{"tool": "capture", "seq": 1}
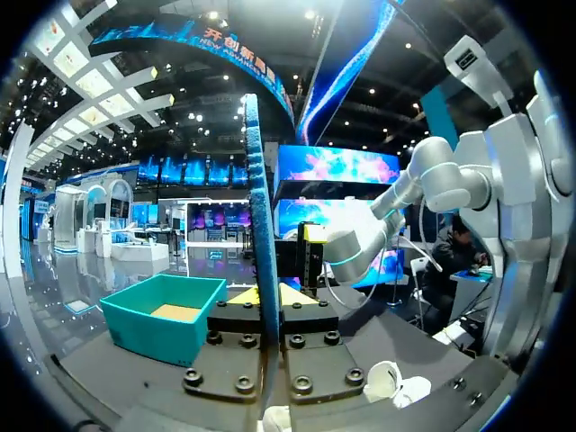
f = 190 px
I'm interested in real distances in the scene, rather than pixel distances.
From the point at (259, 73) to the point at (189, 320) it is 4.78 m.
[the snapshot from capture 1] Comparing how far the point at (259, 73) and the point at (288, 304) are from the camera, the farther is the point at (259, 73).
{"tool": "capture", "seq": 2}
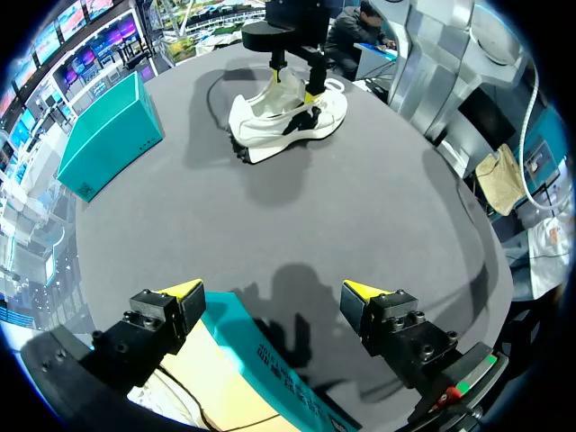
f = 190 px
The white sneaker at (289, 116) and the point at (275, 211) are 0.16 m apart.
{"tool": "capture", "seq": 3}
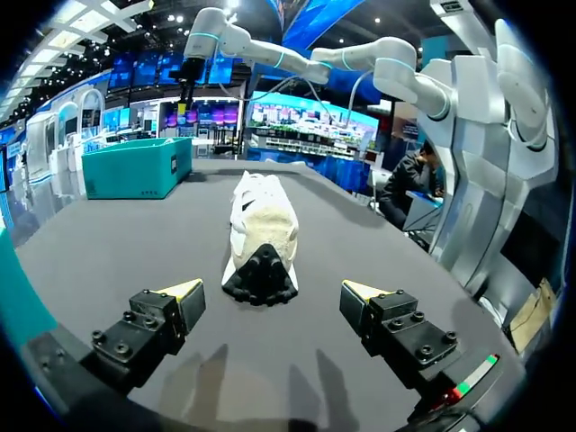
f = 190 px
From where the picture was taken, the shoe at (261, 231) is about 0.18 m away.
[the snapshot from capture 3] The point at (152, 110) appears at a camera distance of 4.17 m.
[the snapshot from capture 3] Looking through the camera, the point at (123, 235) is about 0.26 m away.
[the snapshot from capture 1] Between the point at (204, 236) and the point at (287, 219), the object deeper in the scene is the point at (204, 236).
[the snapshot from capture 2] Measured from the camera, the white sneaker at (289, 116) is 0.30 m away.
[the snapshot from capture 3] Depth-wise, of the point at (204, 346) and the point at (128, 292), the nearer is the point at (204, 346).
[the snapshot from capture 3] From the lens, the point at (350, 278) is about 0.26 m away.
